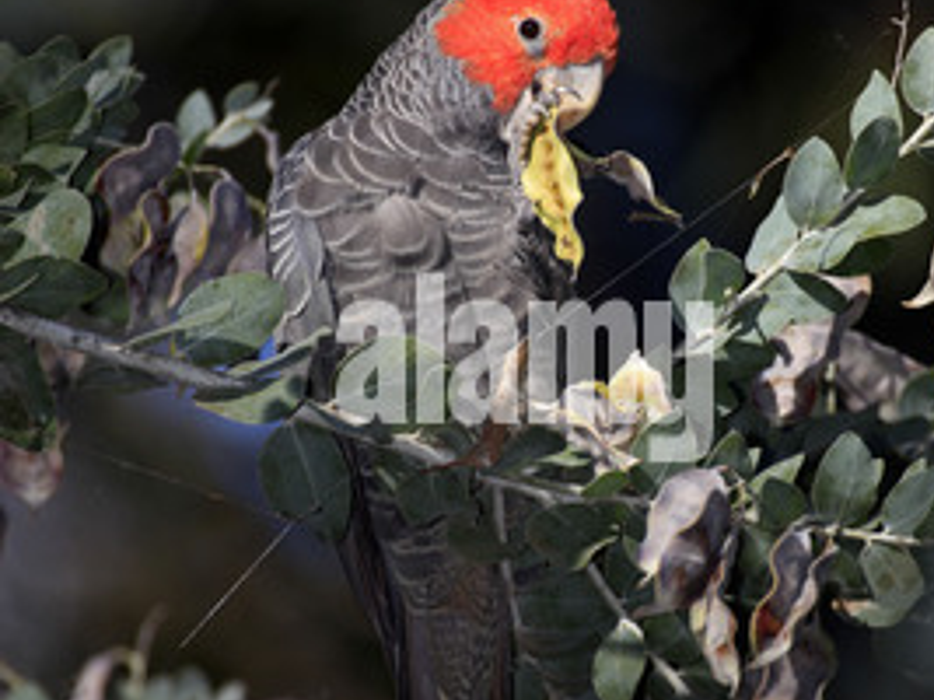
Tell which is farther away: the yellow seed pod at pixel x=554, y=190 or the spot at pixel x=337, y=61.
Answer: spot at pixel x=337, y=61
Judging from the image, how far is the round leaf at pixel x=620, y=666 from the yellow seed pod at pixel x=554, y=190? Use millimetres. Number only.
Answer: 201
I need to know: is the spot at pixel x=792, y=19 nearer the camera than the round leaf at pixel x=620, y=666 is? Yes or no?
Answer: no
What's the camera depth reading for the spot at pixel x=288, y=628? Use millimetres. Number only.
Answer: 1303
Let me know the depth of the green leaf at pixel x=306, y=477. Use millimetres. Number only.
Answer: 823
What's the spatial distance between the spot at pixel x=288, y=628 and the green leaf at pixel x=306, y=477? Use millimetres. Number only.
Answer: 492
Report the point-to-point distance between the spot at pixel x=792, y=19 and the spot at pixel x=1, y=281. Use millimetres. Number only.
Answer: 575
